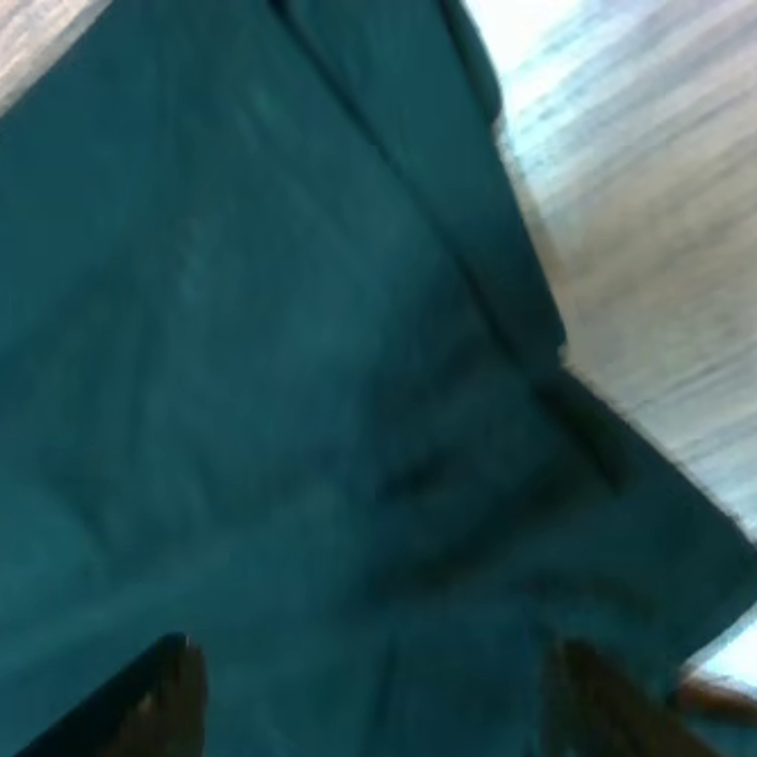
Measured left/right from the fingertips, the dark fabric at (164, 398) sits 5.2 centimeters left.
Measured along the approach axis, the fingertips are short of the dark fabric at (164, 398) by 9.8 centimeters.
